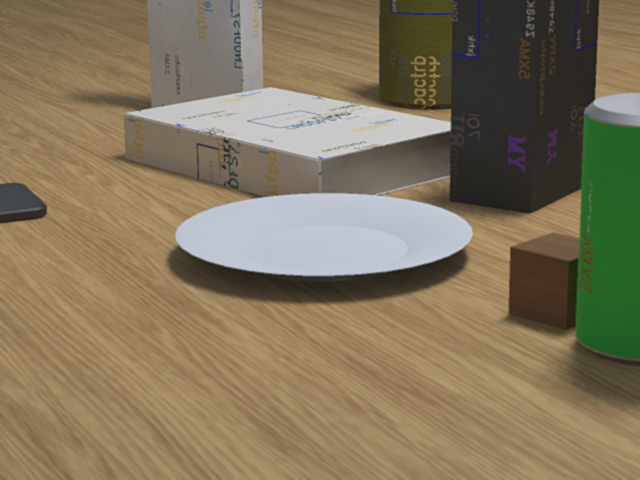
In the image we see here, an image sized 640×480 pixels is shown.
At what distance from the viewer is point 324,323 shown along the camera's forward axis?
31.15 inches

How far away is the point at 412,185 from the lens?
106.5cm

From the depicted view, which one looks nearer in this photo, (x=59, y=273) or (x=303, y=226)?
(x=59, y=273)

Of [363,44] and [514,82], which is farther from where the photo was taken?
[363,44]

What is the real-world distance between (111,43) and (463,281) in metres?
0.934

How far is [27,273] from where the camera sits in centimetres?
88.0

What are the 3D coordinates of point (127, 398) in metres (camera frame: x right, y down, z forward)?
(-0.088, 0.073, 0.695)

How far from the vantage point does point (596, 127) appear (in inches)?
27.95

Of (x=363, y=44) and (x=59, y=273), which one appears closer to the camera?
(x=59, y=273)

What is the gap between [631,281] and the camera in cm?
71.4

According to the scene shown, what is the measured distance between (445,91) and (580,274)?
59.4cm

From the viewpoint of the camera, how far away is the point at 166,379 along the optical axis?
0.717 metres

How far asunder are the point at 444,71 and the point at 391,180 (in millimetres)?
287

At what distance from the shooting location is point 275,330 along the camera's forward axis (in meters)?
0.782

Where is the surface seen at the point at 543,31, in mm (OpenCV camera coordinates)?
(143, -133, 967)

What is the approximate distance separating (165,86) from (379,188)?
33.6 centimetres

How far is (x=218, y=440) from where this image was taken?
649 millimetres
